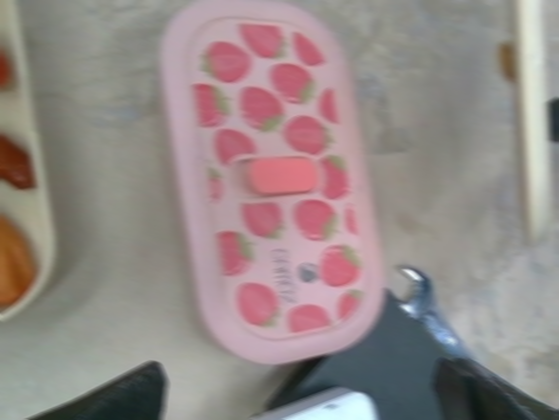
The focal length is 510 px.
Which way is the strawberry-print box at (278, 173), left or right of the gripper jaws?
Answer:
left
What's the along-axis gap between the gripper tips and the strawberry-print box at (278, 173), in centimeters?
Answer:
about 13.1cm
